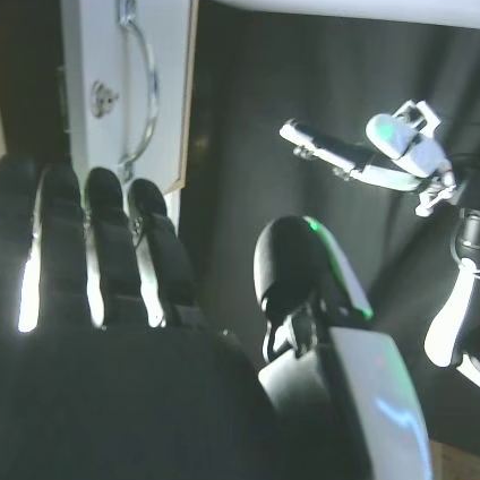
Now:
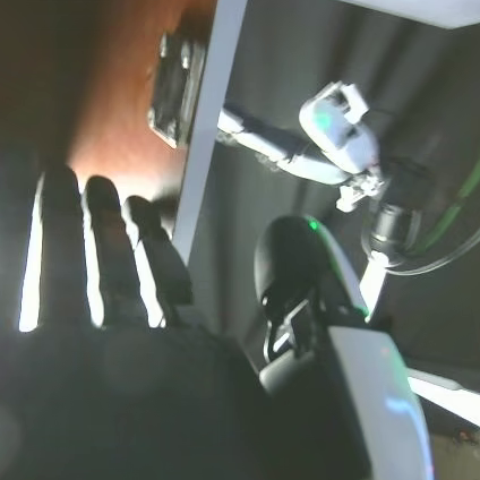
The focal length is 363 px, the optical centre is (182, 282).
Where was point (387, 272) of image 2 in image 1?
[476, 277]
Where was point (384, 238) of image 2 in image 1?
[470, 243]
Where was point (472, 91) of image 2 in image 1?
out of view
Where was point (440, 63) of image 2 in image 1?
out of view
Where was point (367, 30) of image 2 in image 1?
[455, 47]
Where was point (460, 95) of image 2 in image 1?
out of view
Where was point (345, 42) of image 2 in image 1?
[432, 61]
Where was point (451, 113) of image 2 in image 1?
out of view
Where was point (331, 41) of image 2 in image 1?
[417, 62]
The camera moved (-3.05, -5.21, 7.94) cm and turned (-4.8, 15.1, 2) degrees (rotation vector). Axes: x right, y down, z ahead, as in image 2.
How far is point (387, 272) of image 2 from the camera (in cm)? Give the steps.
Same point in image 1: (476, 277)
Lens distortion: too large to triangulate
Depth by eye: about 58.0 cm
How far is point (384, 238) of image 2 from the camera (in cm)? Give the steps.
Same point in image 1: (470, 243)
Lens distortion: too large to triangulate
Depth by eye: about 55.6 cm
